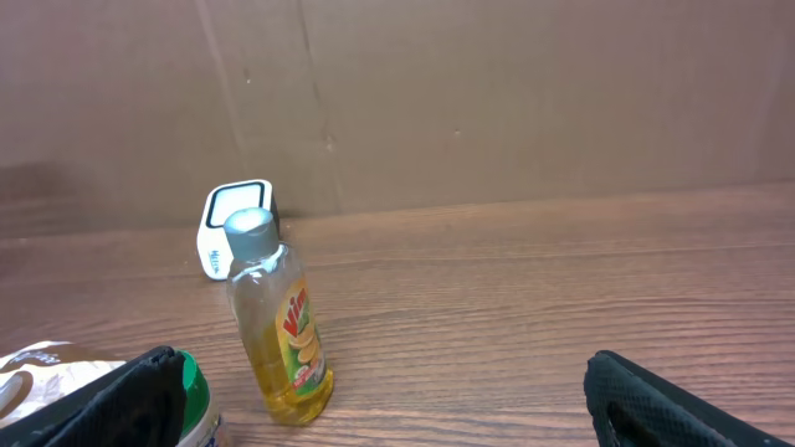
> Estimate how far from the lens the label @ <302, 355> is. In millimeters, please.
Roughly 285 mm
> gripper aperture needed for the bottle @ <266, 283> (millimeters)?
Roughly 48 mm
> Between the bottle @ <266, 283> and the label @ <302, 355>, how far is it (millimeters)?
Roughly 64 mm
